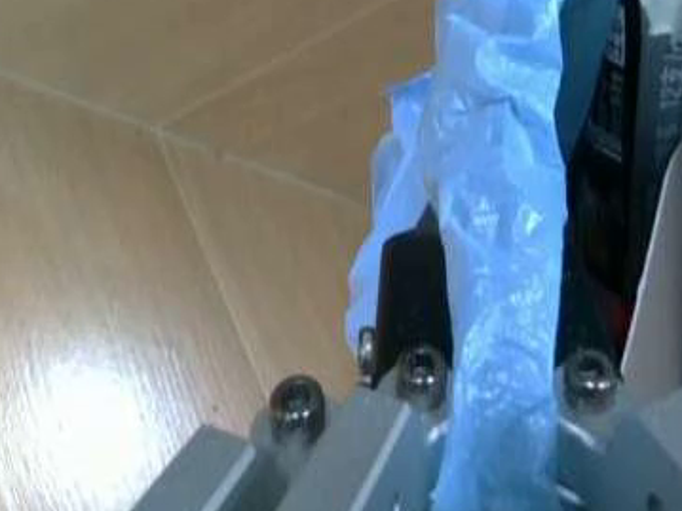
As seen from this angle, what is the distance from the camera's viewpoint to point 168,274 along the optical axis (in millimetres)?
403

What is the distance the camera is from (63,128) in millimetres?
419

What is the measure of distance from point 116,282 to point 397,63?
0.22 meters

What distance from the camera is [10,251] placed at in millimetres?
396

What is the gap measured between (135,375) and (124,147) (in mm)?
113

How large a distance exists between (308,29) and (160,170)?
0.13 meters

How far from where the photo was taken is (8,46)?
16.90 inches

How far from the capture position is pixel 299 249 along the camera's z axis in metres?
0.41

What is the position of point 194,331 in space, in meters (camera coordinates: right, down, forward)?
(-0.088, 0.034, 0.396)

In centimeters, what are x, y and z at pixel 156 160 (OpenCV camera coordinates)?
(-11.9, -4.8, 42.0)

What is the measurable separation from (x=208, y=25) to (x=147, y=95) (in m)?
0.06

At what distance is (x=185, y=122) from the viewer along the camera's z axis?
1.406 ft

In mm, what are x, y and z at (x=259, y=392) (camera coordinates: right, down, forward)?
(-48, 62, 390)

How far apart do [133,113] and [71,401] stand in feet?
0.47

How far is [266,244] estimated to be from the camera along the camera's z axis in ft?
1.36

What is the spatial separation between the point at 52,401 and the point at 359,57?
0.852ft

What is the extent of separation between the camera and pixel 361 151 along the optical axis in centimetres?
43.7

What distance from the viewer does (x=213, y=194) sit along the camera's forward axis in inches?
16.48
